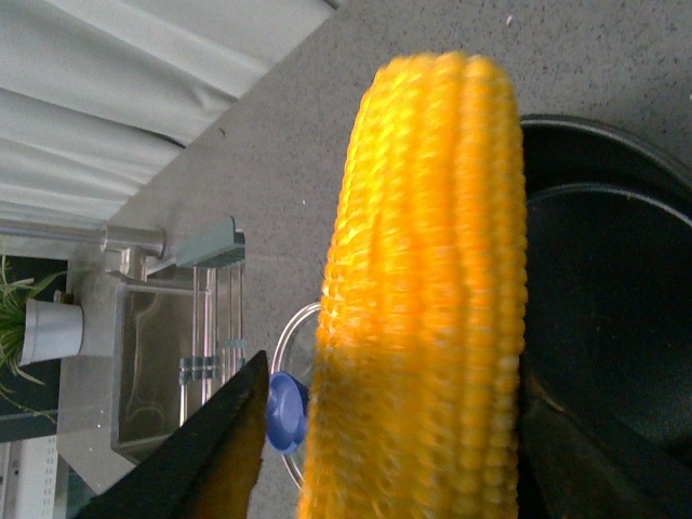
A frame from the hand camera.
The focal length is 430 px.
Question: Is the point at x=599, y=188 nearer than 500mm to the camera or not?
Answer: yes

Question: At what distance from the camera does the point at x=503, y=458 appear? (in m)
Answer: approximately 0.085m

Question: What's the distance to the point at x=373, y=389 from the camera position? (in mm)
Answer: approximately 90mm

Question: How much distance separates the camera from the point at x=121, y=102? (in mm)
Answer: approximately 528mm

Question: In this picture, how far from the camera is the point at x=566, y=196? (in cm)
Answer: approximately 22.8cm

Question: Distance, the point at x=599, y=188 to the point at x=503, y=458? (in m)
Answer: approximately 0.179m

